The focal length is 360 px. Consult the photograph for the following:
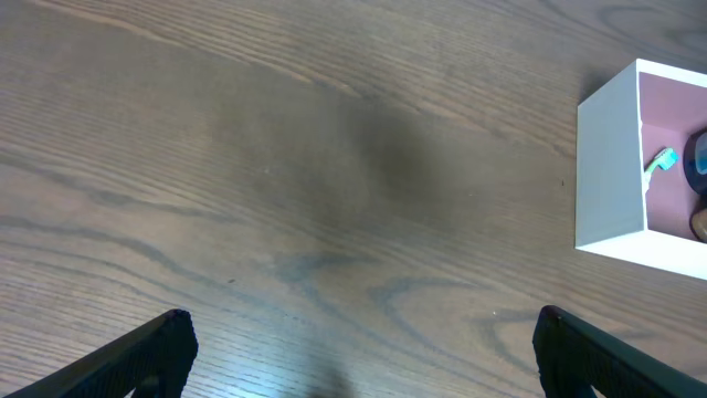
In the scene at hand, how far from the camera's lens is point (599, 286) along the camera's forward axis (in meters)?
0.387

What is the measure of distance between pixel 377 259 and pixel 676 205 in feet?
1.213

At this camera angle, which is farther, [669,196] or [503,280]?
[669,196]

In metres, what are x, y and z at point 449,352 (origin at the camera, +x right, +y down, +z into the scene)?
(0.090, 0.150, 0.351)

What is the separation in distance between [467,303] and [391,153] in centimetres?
18.0

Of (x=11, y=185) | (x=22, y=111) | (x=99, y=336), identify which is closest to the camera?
(x=99, y=336)

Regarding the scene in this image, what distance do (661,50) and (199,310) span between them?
0.674 meters

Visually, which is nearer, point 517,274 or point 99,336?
point 99,336

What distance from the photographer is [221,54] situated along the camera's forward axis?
0.419m

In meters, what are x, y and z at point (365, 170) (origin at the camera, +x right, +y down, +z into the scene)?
(0.008, -0.032, 0.396)

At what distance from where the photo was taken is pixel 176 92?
1.306 ft

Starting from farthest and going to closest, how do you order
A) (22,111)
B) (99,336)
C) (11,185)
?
(22,111)
(11,185)
(99,336)

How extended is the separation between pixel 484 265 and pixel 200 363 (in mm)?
294

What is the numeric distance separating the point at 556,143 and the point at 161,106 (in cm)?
46.1

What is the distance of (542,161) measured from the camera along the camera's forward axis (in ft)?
1.394

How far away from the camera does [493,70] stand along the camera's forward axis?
0.457 metres

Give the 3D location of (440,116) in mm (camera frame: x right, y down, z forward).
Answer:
(99, -99, 428)

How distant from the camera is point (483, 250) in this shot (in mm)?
385

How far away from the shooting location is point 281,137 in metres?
0.397

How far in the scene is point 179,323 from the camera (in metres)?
0.088

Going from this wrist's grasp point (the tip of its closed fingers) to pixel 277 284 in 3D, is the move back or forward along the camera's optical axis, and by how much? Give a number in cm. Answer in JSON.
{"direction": "forward", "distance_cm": 25.6}

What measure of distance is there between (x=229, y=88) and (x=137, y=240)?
18.9cm

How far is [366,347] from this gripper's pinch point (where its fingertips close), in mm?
271

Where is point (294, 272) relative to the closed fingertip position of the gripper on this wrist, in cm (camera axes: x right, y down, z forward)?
(-6.2, 3.8, 26.1)

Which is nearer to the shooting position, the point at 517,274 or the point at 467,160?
the point at 517,274

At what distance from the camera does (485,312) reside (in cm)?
36.6

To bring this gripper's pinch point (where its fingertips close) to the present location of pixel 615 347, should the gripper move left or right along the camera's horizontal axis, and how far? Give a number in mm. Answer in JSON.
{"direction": "right", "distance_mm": 52}
